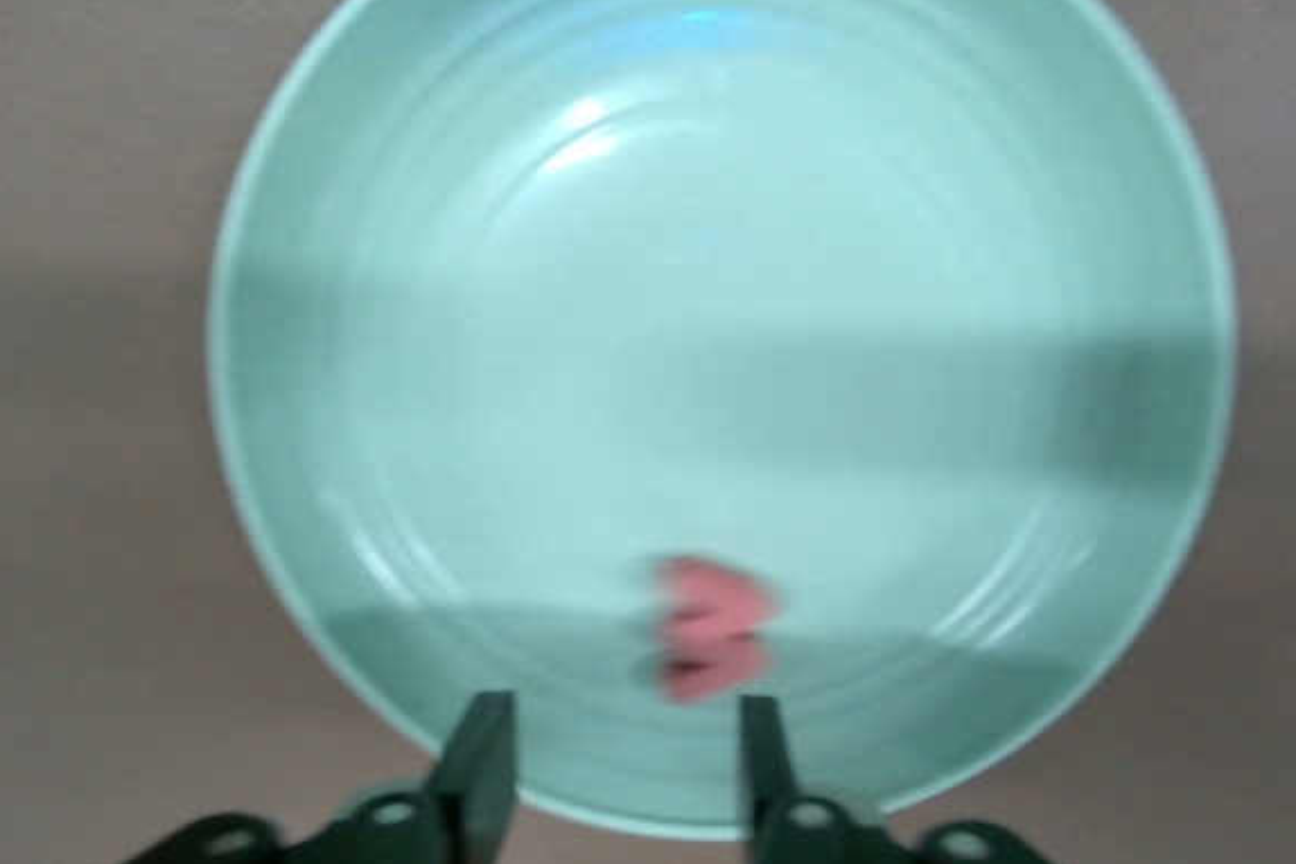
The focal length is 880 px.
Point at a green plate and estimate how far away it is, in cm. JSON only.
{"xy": [759, 228], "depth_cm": 18.1}
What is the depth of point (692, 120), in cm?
17.5
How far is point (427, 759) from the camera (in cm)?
22.4
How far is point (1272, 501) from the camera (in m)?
0.196
